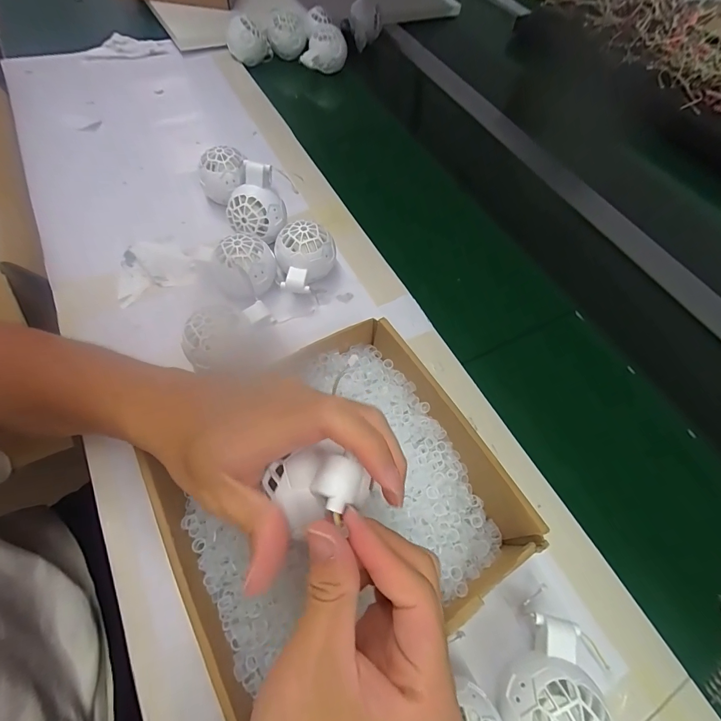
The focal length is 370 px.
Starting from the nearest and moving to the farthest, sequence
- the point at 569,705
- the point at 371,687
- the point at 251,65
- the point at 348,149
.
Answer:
the point at 371,687
the point at 569,705
the point at 251,65
the point at 348,149

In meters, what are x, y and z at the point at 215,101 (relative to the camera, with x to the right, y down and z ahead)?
(-0.221, -0.394, 0.565)

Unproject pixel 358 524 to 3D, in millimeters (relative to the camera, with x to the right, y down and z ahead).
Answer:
(-1, 71, 161)

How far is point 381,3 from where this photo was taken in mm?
646

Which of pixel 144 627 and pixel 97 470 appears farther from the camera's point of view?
pixel 97 470

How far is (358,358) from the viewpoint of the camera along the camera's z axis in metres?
0.32

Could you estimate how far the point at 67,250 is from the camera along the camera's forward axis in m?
0.65

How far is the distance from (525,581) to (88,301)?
0.47 metres

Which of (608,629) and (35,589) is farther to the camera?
(35,589)

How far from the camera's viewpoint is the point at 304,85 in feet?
2.24

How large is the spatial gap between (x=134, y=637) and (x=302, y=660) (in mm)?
195

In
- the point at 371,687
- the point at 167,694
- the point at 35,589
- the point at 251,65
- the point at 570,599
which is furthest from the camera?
the point at 251,65

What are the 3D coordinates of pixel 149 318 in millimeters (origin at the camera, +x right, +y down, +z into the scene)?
(-217, -43, 381)

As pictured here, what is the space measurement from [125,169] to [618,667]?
0.79 meters

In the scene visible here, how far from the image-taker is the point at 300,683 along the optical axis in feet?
0.47

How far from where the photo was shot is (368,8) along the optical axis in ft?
2.07

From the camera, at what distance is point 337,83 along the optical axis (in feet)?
2.43

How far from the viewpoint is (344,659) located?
0.14m

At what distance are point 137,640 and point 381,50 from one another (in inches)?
36.64

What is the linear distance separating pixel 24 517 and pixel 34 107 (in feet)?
1.90

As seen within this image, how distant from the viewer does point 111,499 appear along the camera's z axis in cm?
29.5

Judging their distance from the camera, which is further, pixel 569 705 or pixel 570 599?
pixel 570 599

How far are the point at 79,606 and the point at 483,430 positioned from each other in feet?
1.35
